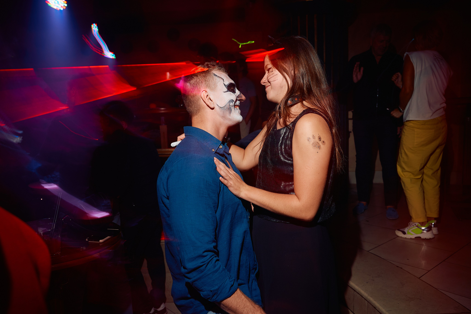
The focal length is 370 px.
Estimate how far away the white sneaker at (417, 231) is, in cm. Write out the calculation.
Edges: (395, 231), (432, 231)
Real size across the view ≈ 29.8 cm
Size in pixels = 432 - 395 = 37 px
Distance from the camera = focal length · real size / size in pixels = 370 · 29.8 / 37 = 298.0 cm
